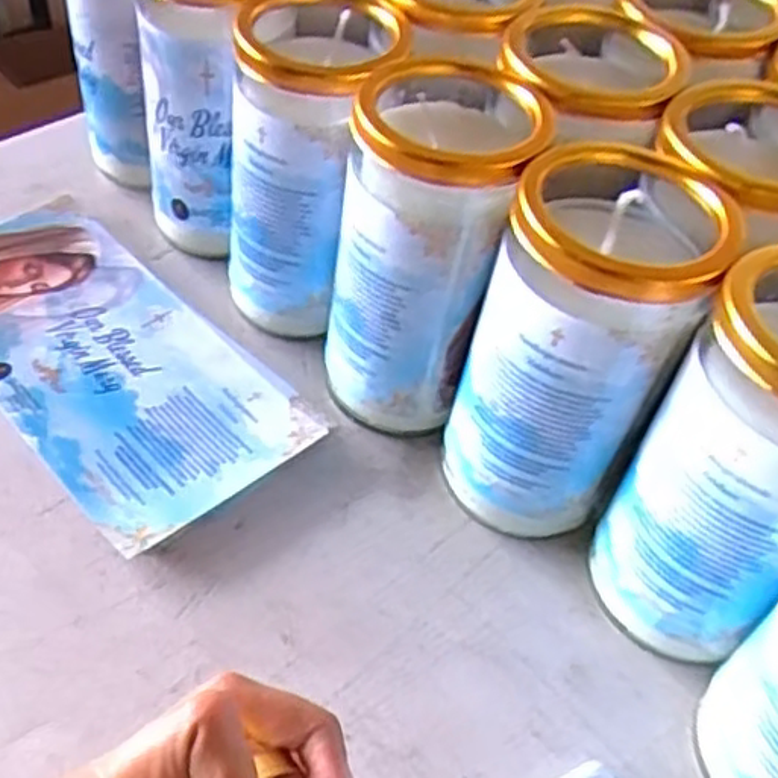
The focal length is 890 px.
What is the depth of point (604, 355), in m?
0.291
